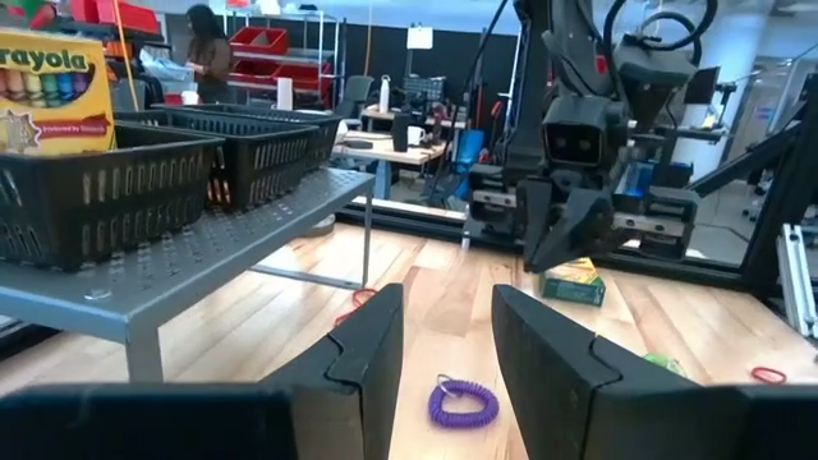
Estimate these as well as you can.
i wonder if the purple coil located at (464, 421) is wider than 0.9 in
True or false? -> True
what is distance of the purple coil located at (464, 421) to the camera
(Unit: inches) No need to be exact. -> Approximately 12 in
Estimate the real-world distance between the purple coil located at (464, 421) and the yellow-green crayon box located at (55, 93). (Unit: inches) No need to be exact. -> Approximately 13 in
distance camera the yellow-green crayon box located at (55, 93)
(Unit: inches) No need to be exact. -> Approximately 8 in
